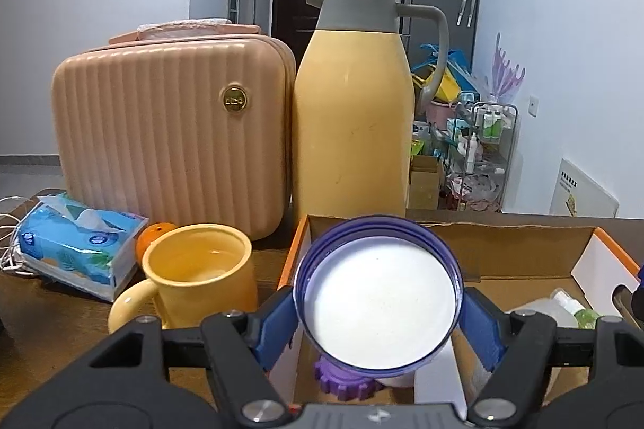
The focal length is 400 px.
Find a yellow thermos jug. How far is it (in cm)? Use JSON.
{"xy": [353, 110], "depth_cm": 39.4}
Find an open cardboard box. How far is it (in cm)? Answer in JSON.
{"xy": [520, 250], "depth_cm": 41.3}
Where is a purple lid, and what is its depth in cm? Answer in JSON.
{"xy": [377, 303], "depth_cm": 14.8}
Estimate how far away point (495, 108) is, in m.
1.946
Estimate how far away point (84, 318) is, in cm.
29.7
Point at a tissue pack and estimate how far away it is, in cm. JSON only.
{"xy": [80, 245], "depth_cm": 30.6}
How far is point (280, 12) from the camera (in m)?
4.170
